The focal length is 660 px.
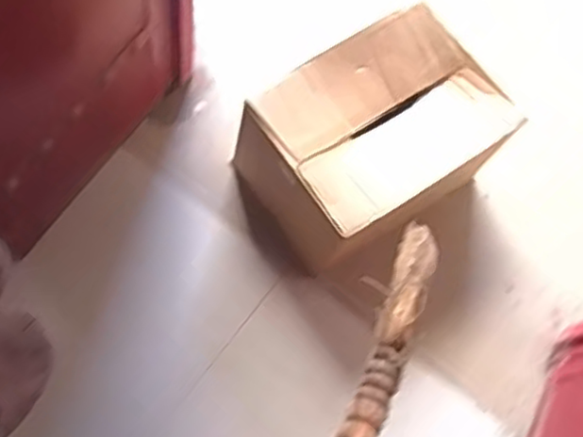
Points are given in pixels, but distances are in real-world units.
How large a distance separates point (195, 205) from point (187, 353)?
0.335m

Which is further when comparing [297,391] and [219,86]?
[219,86]

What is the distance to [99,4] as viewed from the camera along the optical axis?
1092 mm

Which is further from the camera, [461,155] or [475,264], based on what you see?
[475,264]

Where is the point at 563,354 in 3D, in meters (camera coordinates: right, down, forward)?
(0.515, 0.270, 1.373)

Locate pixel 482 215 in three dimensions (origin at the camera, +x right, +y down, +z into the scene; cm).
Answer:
(39.8, -0.1, 152.4)

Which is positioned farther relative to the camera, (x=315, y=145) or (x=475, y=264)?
(x=475, y=264)

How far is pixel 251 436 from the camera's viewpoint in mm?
1267

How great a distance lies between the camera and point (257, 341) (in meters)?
1.353

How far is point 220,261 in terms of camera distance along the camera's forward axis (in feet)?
4.687

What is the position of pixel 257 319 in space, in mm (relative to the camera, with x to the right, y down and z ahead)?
(-74, 213, 1368)

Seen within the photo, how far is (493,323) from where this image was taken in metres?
1.451

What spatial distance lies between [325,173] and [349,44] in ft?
0.879

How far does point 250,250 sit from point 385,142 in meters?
0.359

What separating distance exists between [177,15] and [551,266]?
36.82 inches

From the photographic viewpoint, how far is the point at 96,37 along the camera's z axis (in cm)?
112.3

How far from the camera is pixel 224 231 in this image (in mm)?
1447

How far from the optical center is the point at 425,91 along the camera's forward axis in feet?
4.470

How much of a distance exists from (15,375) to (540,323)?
1.156m

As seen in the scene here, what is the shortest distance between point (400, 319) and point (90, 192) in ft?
2.963

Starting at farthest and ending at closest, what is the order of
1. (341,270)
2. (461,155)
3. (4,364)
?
(341,270) > (461,155) > (4,364)

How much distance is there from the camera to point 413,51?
1377 mm

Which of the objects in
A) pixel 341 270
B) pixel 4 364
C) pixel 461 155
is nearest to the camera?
pixel 4 364
